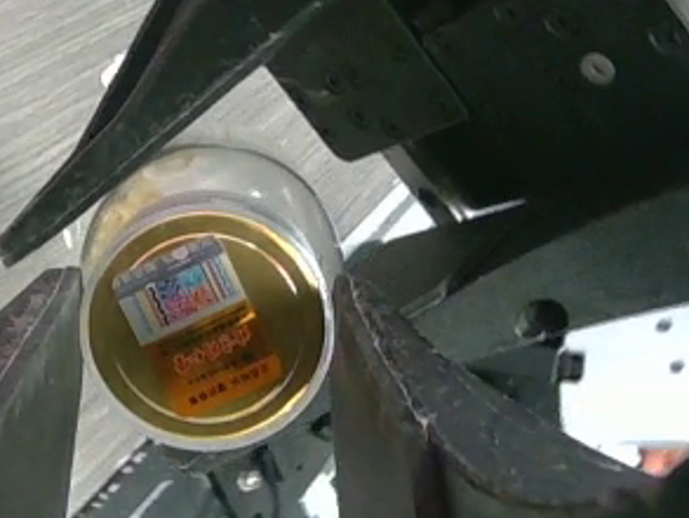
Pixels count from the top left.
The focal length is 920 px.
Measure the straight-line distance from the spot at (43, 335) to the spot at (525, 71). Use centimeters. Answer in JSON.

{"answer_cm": 10.1}

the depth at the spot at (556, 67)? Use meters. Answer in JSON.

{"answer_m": 0.163}

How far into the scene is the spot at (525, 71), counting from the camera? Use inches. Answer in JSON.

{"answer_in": 6.6}

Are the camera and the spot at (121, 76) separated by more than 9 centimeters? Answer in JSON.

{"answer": true}

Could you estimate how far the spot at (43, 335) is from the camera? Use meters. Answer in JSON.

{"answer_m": 0.106}

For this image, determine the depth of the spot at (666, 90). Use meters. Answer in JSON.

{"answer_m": 0.154}

